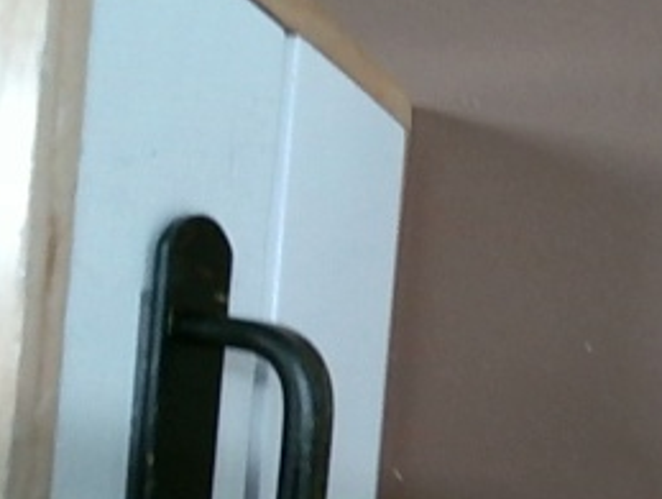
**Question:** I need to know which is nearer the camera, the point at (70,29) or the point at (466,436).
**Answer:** the point at (70,29)

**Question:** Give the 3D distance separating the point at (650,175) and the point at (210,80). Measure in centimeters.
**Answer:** 17.9 centimetres

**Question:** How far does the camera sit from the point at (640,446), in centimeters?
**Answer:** 33.1 centimetres

